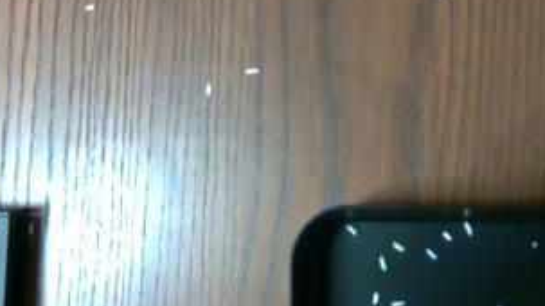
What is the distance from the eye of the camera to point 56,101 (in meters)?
0.31

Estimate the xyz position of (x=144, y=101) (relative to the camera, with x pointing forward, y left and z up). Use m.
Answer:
(0.304, 0.065, 0.026)

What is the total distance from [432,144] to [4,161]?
0.22 metres

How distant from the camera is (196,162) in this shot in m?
0.30

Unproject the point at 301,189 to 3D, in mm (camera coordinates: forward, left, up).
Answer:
(295, -15, -19)

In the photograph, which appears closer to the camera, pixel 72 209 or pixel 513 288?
pixel 513 288

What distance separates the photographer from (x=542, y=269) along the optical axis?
28.0 centimetres

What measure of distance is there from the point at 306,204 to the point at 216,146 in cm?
5.4

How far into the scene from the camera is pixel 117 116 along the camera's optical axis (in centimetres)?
30.4

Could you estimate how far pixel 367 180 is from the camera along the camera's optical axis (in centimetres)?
29.2

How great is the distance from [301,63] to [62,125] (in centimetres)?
12.7

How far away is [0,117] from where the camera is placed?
309mm

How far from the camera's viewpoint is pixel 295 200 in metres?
0.29

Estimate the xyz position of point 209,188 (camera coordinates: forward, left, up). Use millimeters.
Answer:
(299, 32, -18)

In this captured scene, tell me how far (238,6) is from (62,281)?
0.17m

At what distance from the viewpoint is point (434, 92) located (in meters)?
0.29

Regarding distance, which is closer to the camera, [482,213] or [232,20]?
[482,213]

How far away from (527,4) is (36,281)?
0.29 metres

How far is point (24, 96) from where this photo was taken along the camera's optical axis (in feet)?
1.01

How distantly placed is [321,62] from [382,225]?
0.09 m
